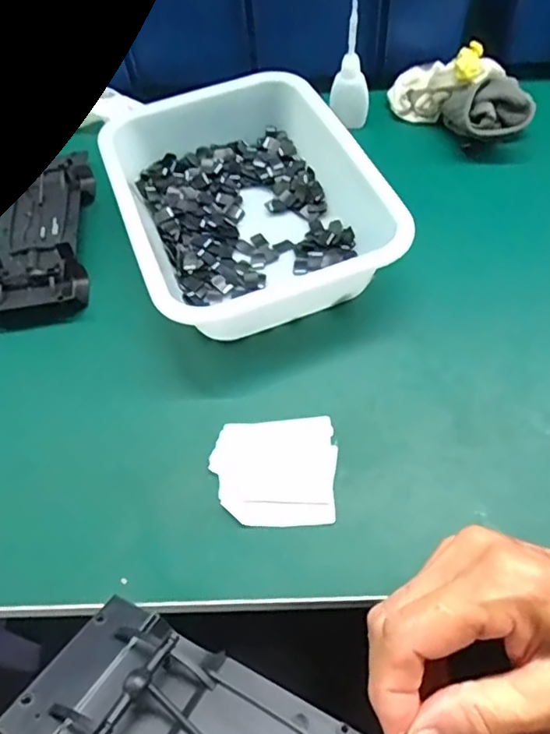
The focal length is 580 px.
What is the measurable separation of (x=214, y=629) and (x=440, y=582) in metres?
0.155

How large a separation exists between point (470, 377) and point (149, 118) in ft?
1.122

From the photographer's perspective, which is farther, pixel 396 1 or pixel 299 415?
pixel 396 1

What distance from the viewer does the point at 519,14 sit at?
54.4 cm

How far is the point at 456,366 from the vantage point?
408mm

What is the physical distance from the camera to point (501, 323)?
0.431 m

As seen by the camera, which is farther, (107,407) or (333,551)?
(107,407)

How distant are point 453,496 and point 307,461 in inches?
3.59

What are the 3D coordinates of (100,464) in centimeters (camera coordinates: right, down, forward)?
(-11.6, 6.5, 38.3)

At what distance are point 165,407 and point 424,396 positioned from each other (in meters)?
0.177

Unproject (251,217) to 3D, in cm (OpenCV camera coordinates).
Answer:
(-2.0, -12.9, 49.7)

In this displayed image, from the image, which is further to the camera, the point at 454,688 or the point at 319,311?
the point at 319,311

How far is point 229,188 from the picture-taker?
50.8cm

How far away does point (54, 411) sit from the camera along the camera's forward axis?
1.325 feet

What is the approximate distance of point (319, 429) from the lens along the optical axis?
0.380 m

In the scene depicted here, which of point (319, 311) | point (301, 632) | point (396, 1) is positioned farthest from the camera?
point (396, 1)

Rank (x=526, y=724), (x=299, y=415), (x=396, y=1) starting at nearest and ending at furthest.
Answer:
1. (x=526, y=724)
2. (x=299, y=415)
3. (x=396, y=1)

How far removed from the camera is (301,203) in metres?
0.491

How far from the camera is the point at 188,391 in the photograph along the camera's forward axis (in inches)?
15.91

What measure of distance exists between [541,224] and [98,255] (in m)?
0.370

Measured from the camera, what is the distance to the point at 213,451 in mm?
377

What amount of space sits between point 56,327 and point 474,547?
337 mm

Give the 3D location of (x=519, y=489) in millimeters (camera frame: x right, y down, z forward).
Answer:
(149, 75, 353)
